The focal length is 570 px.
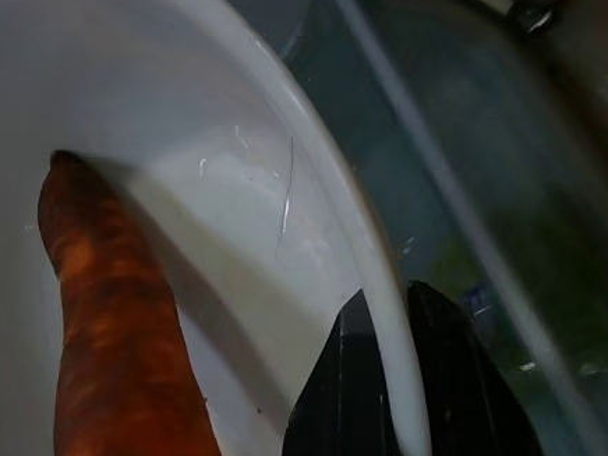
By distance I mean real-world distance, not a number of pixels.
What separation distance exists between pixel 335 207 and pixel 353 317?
1.8cm

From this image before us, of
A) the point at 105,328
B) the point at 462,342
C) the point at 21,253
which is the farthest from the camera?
the point at 21,253

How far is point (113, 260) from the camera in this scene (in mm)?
123

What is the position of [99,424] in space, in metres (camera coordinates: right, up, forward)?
(-0.035, -0.034, 0.102)

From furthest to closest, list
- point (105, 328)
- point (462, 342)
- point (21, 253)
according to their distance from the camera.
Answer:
point (21, 253), point (105, 328), point (462, 342)

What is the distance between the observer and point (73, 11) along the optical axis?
0.105 meters

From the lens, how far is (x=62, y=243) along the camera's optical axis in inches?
5.21

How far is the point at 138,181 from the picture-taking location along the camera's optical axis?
0.471 ft

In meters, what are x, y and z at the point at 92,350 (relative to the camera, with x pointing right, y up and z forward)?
(-0.040, -0.024, 0.113)

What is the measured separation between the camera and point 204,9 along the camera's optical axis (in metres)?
0.074

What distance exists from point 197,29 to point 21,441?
141 millimetres

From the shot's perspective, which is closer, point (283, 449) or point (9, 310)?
point (283, 449)

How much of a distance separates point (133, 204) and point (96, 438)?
6.1cm

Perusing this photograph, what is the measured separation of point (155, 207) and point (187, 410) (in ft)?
0.176

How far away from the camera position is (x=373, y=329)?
0.074 m

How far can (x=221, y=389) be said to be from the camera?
141 millimetres

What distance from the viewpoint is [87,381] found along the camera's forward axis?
4.32 inches

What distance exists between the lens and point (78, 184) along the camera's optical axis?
140 mm

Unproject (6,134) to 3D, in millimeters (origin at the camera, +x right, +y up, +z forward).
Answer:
(-72, 23, 146)

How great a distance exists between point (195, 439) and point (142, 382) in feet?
0.048

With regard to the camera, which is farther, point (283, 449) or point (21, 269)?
point (21, 269)

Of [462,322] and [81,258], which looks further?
[81,258]
